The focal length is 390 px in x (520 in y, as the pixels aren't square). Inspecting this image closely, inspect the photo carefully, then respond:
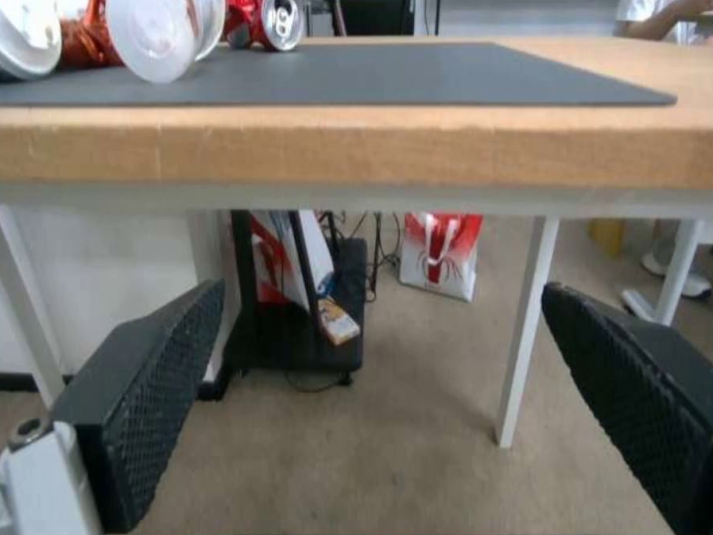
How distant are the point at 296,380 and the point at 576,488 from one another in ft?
2.493

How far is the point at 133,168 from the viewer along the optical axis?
182 mm

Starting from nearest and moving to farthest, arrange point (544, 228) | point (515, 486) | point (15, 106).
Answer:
point (15, 106)
point (544, 228)
point (515, 486)

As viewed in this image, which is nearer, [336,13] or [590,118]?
[590,118]

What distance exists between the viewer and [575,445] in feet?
3.276

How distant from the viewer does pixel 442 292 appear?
59.87 inches

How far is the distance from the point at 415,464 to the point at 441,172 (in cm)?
88.7

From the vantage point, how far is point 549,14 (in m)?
2.578

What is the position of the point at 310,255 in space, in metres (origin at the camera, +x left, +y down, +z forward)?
(0.144, -0.026, 1.194)

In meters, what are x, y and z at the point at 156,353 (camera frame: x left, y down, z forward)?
(0.042, 0.014, 0.079)

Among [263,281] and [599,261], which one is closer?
[263,281]

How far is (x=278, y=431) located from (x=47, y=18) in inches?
34.54

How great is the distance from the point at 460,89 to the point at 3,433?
1.347 meters

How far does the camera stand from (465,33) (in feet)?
8.641

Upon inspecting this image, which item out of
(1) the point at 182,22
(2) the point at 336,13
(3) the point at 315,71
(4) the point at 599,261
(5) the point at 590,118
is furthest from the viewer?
(2) the point at 336,13

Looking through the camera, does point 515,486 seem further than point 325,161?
Yes

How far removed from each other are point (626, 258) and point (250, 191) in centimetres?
202.9

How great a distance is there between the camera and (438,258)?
145.8 centimetres

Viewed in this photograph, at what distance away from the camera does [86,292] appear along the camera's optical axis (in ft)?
3.274

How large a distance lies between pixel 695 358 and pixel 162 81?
302mm

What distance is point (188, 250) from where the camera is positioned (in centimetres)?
94.7

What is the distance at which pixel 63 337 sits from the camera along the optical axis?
1.052 meters

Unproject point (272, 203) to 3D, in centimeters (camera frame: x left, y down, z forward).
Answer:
(4.4, -2.5, 20.1)
